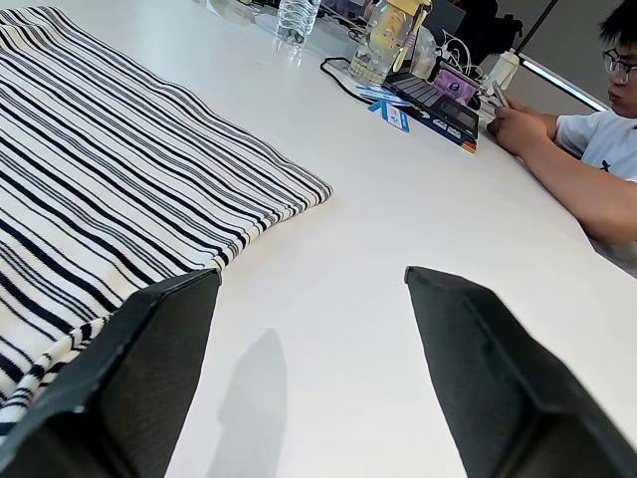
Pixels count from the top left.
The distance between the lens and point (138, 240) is 16.3cm.
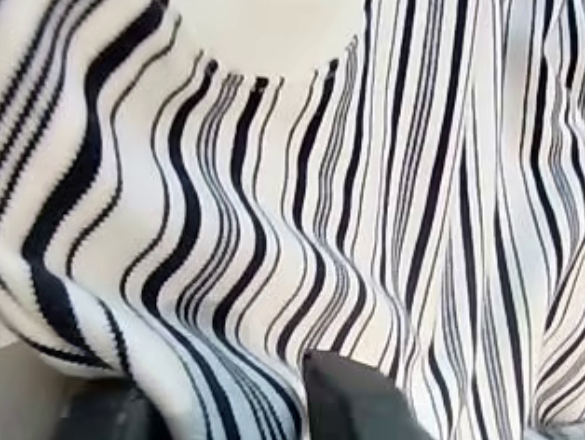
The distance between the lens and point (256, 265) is 10.6cm.
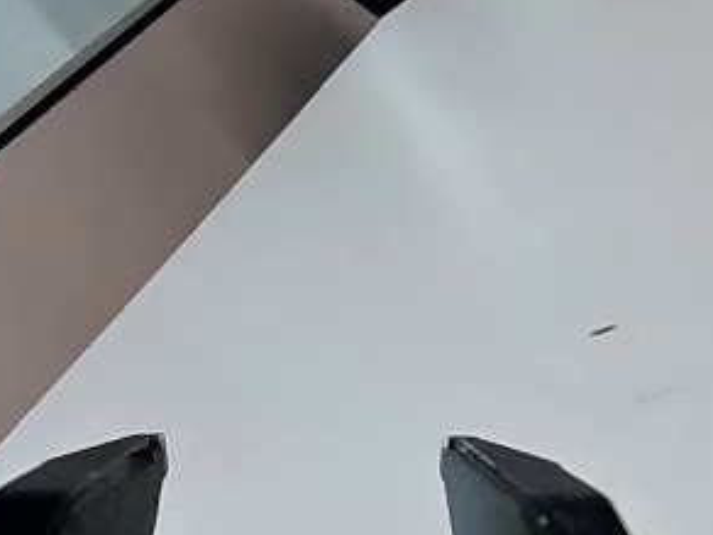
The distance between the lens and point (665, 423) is 16.6cm.
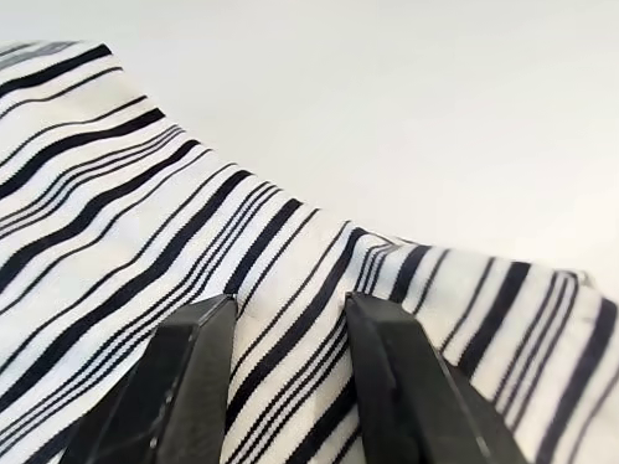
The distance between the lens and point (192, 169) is 12.8cm.
